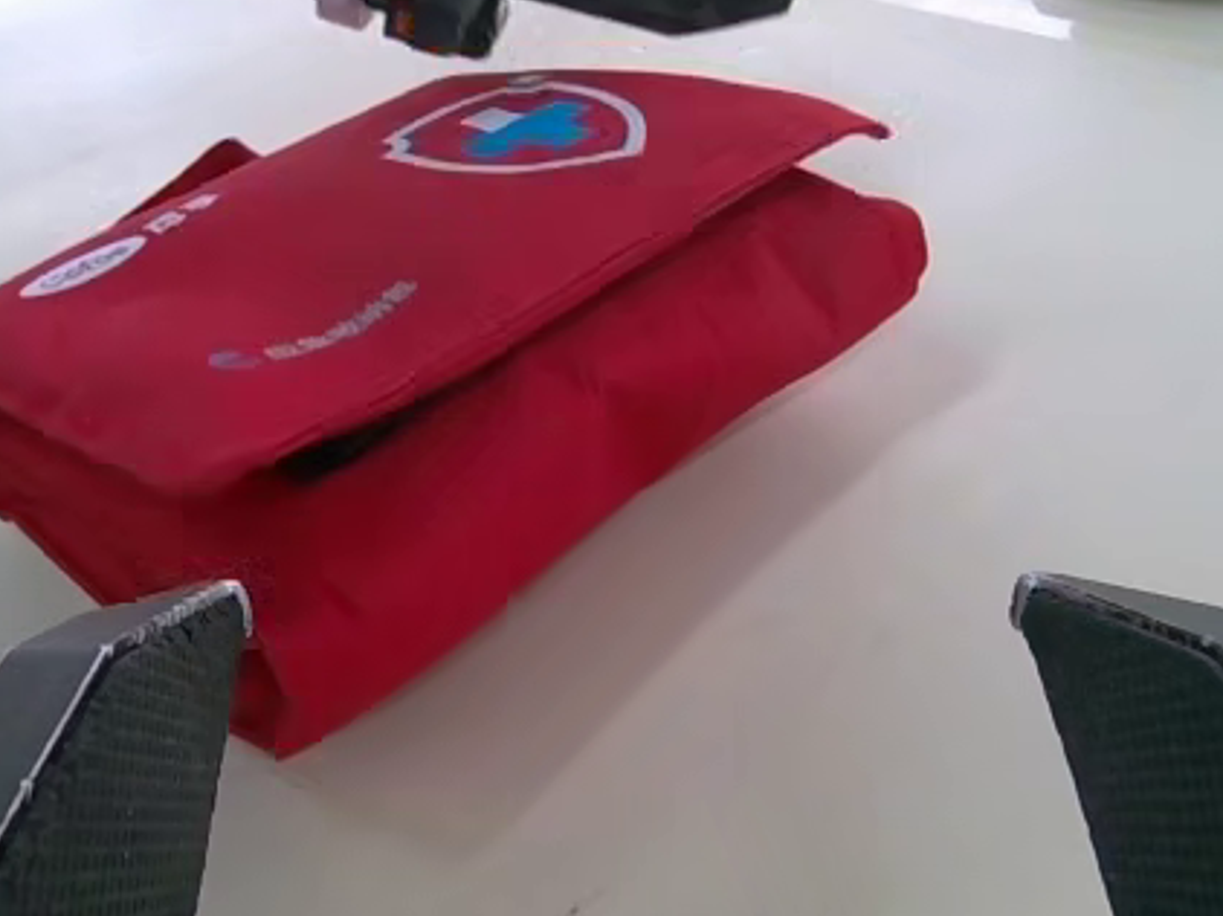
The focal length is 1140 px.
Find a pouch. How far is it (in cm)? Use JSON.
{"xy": [424, 297], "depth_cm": 21.5}
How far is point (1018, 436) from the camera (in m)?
0.252
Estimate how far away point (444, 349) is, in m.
0.199
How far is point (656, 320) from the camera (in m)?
0.225
